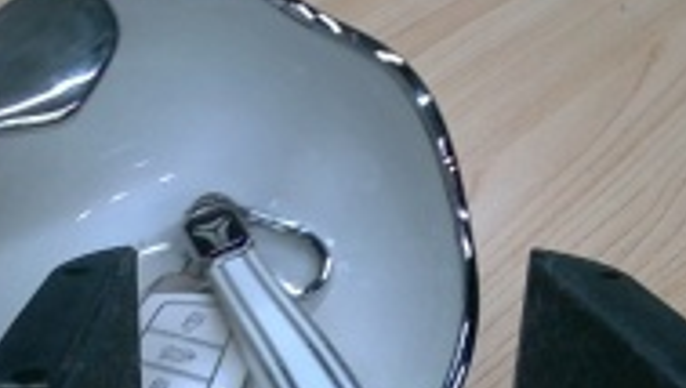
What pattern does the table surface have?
Light wood grain

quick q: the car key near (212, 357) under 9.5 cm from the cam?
No.

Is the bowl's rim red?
No, it's shiny silver.

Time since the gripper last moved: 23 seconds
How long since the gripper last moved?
The gripper last moved 23 seconds ago.

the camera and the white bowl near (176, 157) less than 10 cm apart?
No.

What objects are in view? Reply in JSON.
["bowl", "car key", "key strap", "metal clip", "wooden surface", "gripper fingers"]

